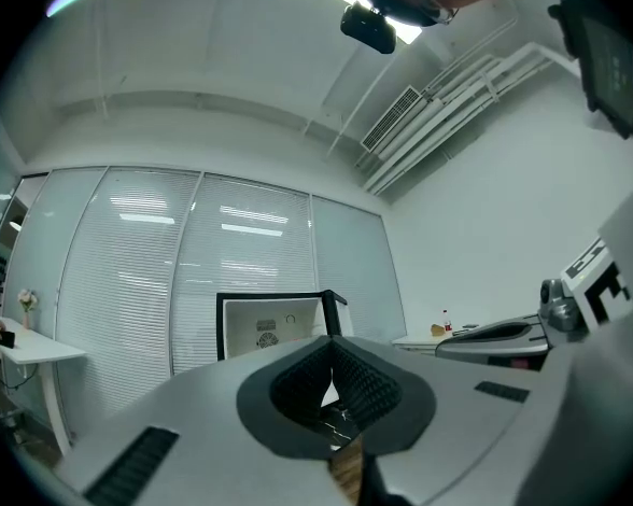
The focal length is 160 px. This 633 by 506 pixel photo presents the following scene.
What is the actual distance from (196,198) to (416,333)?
8.377ft

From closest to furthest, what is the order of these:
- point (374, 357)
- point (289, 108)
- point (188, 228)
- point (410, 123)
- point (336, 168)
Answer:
1. point (374, 357)
2. point (188, 228)
3. point (410, 123)
4. point (289, 108)
5. point (336, 168)

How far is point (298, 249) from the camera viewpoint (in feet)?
4.67

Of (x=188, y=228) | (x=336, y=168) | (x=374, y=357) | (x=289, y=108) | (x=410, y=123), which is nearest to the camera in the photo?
(x=374, y=357)

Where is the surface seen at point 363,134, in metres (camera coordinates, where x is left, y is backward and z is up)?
(-0.648, -1.970, 1.717)

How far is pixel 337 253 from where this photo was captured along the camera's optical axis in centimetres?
158.5

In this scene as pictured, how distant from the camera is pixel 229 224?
123.5 centimetres

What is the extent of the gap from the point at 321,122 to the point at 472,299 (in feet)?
8.87

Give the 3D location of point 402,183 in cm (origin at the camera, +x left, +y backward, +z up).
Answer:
(-128.3, -216.0, 106.1)

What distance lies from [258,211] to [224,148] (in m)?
0.90

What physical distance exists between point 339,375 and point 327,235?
61.14 inches

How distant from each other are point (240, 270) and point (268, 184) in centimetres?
89.5

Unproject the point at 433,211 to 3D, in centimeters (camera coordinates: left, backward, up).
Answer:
(-142.1, -167.8, 51.4)

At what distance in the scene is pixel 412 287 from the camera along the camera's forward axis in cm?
179.4

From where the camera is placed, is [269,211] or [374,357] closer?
[374,357]

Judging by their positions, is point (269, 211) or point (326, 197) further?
point (326, 197)

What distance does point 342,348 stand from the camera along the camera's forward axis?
0.09m

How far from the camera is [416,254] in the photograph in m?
1.84

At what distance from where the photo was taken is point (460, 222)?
1368 mm

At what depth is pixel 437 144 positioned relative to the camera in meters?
1.37

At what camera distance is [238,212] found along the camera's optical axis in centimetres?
130.3

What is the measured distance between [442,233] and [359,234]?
3.252 ft

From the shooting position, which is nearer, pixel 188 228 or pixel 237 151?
pixel 188 228
